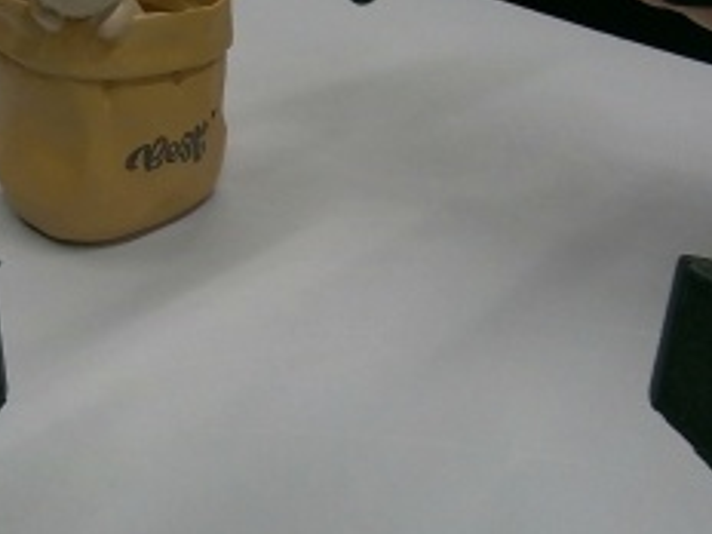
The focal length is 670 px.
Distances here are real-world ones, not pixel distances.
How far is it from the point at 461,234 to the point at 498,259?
0.02 metres

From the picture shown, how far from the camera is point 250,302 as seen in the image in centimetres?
21.2

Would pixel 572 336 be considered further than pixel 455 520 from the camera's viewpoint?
Yes

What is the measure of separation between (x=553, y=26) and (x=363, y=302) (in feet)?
1.31

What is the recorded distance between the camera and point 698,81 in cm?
48.0

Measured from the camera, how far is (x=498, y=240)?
0.885 feet

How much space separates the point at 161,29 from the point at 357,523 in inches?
5.68

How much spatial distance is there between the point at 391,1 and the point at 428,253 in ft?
1.12

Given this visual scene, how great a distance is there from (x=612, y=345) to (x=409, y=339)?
0.07m

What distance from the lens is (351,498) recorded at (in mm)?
163

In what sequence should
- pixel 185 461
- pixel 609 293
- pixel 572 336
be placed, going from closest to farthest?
pixel 185 461
pixel 572 336
pixel 609 293

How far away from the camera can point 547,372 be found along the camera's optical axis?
0.21 meters

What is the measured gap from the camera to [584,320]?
0.24 metres

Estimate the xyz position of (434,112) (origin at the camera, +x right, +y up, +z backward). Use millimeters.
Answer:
(40, 82, -360)

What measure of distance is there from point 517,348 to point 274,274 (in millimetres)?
81

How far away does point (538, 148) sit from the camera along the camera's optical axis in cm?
34.5

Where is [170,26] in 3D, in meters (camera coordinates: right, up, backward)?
(-0.055, 0.071, -0.189)

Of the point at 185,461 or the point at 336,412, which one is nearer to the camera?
the point at 185,461

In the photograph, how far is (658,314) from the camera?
25.1 cm

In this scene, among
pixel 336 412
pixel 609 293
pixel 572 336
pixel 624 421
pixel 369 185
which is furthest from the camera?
pixel 369 185

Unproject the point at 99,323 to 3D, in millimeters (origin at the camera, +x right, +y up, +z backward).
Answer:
(-76, -17, -190)

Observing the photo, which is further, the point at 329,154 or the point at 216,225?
the point at 329,154

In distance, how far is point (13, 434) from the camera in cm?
15.5
